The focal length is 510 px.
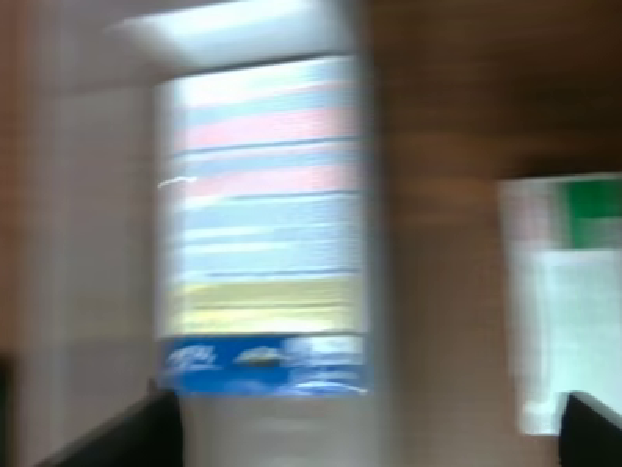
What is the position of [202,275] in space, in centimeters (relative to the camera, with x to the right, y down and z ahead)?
(-5.3, 2.1, 26.2)

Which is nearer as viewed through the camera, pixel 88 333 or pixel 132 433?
pixel 132 433

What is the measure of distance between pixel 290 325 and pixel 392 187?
94 mm

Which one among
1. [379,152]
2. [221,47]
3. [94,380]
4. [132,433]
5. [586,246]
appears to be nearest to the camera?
[132,433]

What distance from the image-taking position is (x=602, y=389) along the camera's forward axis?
21.4 centimetres

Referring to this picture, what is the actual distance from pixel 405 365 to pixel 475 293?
54mm

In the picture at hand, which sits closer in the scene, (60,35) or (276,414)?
(276,414)

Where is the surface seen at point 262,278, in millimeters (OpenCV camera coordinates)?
(-23, 22, 254)

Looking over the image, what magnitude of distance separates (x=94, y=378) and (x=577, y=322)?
0.275m

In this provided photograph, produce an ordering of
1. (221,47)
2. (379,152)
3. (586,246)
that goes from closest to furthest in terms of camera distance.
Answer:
1. (586,246)
2. (221,47)
3. (379,152)

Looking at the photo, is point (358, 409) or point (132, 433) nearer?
point (132, 433)

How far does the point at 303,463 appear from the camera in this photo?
27.6 cm

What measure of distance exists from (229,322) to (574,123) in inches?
8.06

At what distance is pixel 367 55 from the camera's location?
292 mm

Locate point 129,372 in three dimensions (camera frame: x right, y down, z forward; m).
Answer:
(-0.107, 0.083, 0.313)

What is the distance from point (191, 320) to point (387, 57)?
0.587ft

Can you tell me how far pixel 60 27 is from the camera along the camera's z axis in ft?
1.173

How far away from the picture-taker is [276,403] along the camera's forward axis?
0.284 m

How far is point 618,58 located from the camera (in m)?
0.250

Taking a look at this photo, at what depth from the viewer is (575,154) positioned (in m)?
0.251

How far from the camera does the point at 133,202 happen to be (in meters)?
0.326

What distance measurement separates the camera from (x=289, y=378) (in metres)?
0.247

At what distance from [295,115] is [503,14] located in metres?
0.129
